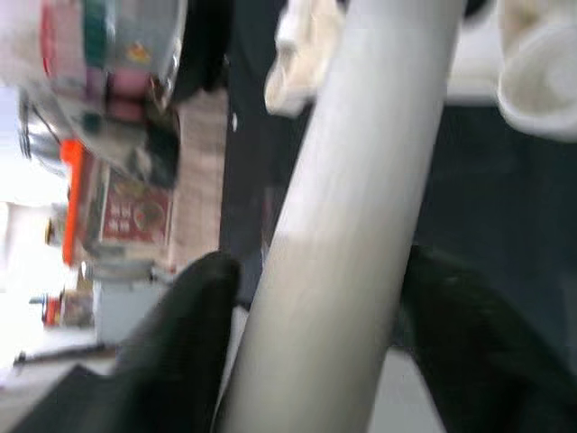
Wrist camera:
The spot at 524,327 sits 6.5 centimeters from the camera.
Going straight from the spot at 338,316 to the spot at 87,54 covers 94.2 centimeters.
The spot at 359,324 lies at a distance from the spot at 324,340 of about 0.8 centimeters.
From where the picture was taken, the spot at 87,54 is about 80.6 centimeters away.
